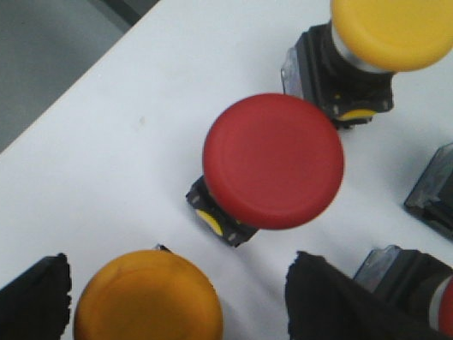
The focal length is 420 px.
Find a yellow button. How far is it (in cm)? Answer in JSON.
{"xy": [149, 317], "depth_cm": 10.6}
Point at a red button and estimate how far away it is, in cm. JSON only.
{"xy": [275, 162], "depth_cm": 11.3}
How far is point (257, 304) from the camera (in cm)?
17.9
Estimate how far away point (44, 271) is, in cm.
9.8
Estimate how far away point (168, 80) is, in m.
0.20
